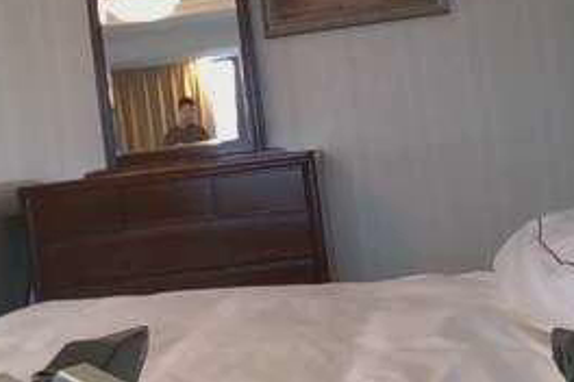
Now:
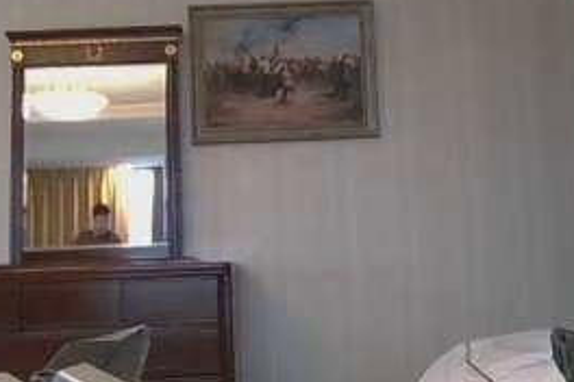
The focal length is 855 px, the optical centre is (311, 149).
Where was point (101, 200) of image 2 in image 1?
[185, 94]
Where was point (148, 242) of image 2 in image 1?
[234, 134]
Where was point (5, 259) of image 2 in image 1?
[102, 165]
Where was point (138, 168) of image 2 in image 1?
[217, 60]
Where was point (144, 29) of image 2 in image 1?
out of view
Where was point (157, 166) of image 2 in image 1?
[235, 57]
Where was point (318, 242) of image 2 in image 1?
[397, 122]
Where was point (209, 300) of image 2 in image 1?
[296, 188]
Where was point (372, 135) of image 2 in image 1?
[441, 12]
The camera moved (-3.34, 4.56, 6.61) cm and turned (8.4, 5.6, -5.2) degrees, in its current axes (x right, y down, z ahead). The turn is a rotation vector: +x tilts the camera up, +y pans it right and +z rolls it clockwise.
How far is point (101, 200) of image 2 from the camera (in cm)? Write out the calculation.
Match in image 1: (185, 94)
Lens distortion: small
Without the rotation = (185, 94) rotated by (-8.4, -5.6, 5.2) degrees = (98, 204)
Disparity in y = 204 - 200 = 4 px, too small to triangulate
Depth by eye ≈ 338.4 cm
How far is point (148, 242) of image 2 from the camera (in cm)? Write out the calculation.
Match in image 1: (234, 134)
Lens distortion: small
Without the rotation = (234, 134) rotated by (-8.4, -5.6, 5.2) degrees = (144, 250)
Disparity in y = 250 - 242 = 8 px, too small to triangulate
Depth by eye ≈ 336.4 cm
